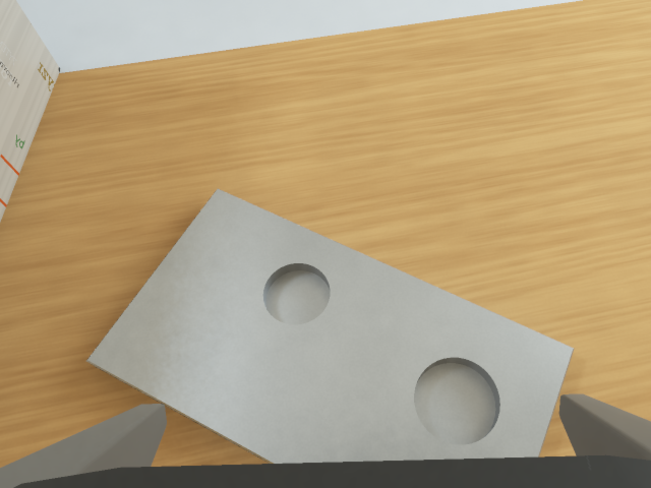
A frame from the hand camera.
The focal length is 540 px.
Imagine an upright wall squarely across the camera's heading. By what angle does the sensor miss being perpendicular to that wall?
28 degrees.
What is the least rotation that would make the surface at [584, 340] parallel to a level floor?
0 degrees.
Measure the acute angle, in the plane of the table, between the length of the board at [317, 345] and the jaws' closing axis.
28 degrees.
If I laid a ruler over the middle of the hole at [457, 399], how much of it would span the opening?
0.03 meters.
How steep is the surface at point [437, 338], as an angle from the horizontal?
0 degrees.
